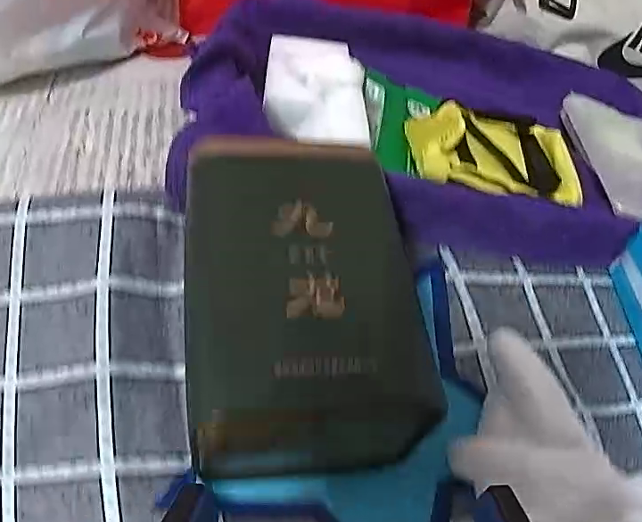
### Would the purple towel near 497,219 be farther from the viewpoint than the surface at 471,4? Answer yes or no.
no

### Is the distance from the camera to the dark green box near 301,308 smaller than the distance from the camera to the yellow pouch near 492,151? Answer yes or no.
yes

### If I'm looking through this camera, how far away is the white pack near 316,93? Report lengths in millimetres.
293 mm

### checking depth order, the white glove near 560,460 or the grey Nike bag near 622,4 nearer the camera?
the white glove

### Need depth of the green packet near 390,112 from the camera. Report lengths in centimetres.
33.9 cm

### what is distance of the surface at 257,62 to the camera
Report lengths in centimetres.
32.2 cm

